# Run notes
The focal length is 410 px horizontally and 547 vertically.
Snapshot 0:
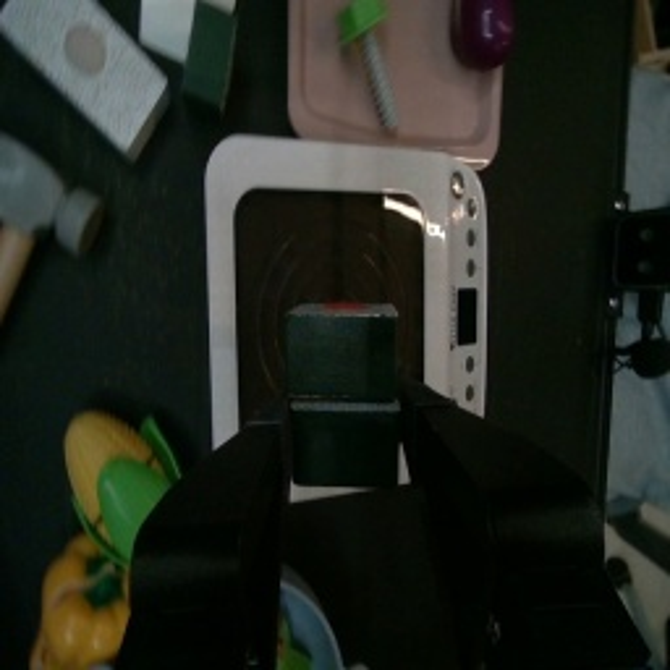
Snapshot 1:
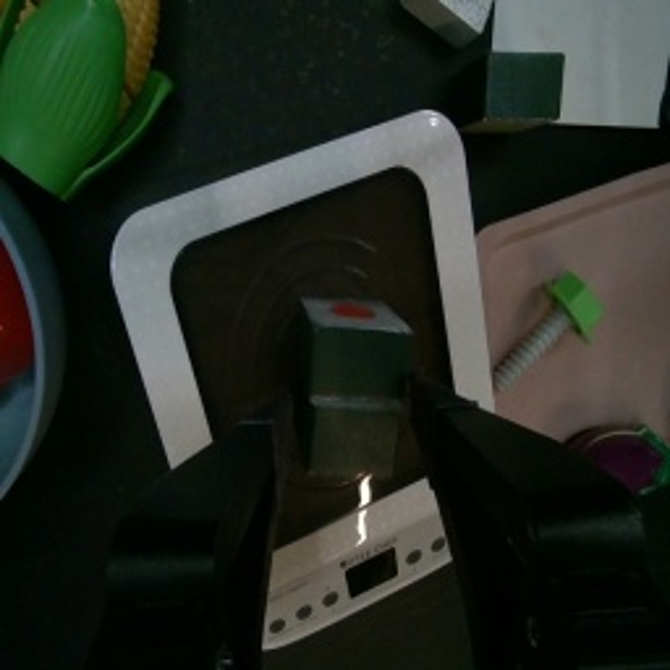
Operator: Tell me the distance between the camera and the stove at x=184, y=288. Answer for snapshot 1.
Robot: 6.4 inches.
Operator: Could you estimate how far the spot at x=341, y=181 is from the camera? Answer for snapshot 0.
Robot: Somewhere near 8.7 inches.
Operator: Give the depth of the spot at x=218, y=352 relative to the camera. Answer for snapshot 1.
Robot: Close to 6.7 inches.
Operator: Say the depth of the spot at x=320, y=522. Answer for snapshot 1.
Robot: It's about 7.5 inches away.
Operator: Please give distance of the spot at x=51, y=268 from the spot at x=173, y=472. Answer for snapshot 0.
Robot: It's about 4.0 inches.
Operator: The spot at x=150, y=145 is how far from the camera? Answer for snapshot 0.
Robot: Its depth is about 8.5 inches.
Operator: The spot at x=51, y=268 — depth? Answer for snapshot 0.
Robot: About 8.2 inches from the camera.
